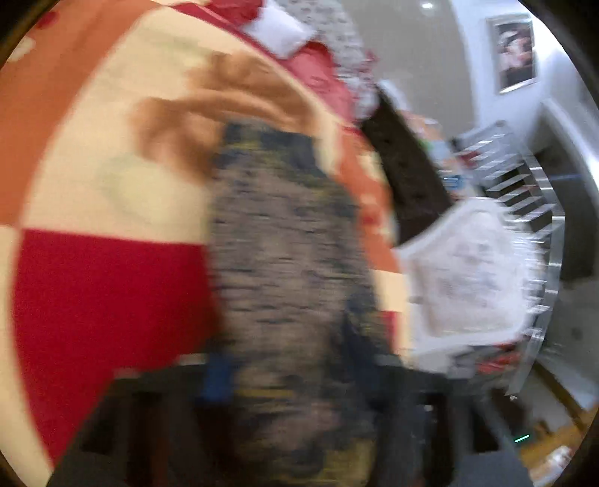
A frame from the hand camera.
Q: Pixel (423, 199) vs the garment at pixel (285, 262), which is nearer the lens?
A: Closer: the garment at pixel (285, 262)
